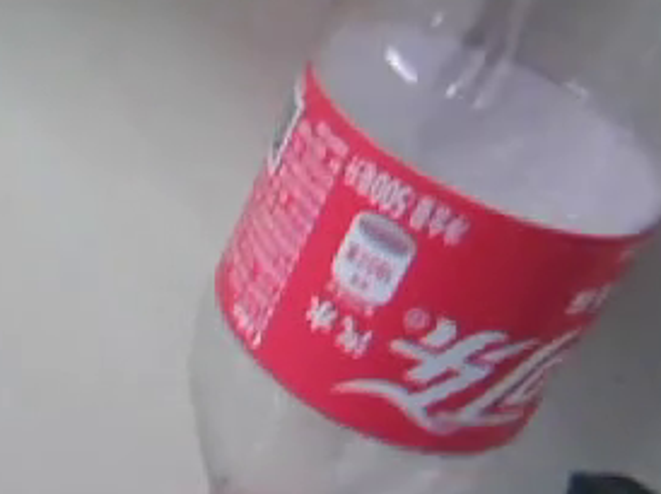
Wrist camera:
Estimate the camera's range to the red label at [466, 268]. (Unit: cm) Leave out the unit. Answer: 17.8
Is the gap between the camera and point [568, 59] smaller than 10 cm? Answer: nope
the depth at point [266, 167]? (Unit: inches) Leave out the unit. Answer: 7.9
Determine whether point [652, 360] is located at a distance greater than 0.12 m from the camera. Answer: yep
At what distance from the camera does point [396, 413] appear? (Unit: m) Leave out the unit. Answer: 0.192
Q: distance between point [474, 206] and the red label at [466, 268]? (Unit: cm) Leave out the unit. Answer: 1.0
